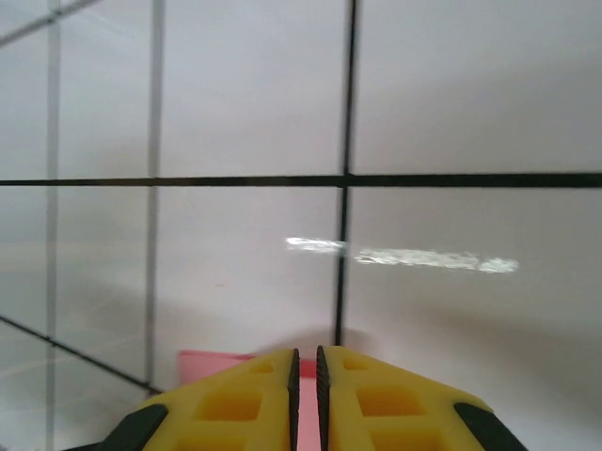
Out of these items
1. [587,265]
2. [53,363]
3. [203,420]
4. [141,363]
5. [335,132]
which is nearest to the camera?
[203,420]

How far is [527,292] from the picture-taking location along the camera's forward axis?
3.74 inches

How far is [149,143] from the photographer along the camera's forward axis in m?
0.176

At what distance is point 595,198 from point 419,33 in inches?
2.55

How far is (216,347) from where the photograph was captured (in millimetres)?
155

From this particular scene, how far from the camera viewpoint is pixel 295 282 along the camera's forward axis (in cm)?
13.3

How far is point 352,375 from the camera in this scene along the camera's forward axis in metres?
0.073

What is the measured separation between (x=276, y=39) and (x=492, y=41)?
73 millimetres

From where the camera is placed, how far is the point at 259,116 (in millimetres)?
140

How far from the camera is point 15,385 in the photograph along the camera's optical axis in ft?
0.863

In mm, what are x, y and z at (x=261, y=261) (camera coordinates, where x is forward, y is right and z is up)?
(141, -15, -12)

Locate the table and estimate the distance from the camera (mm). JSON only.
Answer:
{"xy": [451, 104], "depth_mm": 104}

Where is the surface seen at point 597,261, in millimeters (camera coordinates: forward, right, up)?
(87, 70, -8)

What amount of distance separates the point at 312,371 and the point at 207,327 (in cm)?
5.4

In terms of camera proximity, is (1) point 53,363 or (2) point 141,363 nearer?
(2) point 141,363

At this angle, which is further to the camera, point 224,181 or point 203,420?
point 224,181

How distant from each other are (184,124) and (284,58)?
2.19 inches

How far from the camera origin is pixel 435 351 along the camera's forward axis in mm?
108
